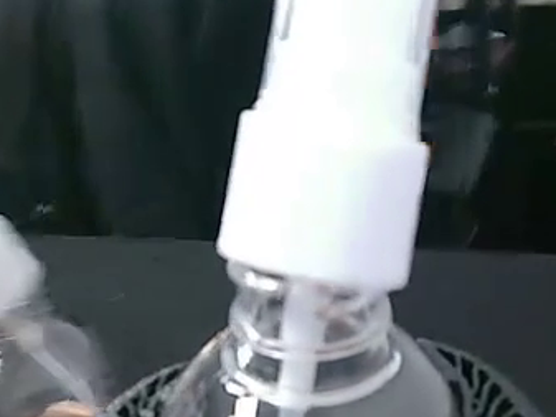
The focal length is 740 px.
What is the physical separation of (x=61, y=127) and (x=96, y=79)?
2.03 inches

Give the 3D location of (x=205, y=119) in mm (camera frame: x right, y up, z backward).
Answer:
(-51, 63, -548)

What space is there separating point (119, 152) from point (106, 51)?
0.228 feet

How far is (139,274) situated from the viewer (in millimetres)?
397

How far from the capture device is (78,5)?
0.53 metres

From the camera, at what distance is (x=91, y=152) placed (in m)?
0.56

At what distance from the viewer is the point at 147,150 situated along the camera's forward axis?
554 mm

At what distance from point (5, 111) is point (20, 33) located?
0.06 m

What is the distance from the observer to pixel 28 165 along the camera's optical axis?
0.58 metres

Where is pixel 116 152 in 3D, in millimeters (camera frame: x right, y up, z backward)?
(-114, 39, -552)

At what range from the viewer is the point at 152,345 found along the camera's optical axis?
335mm

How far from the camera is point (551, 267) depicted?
0.34m

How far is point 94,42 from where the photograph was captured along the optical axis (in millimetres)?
531

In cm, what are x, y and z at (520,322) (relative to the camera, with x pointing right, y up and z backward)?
(10.3, -4.8, -30.6)

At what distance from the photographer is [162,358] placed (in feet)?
1.07
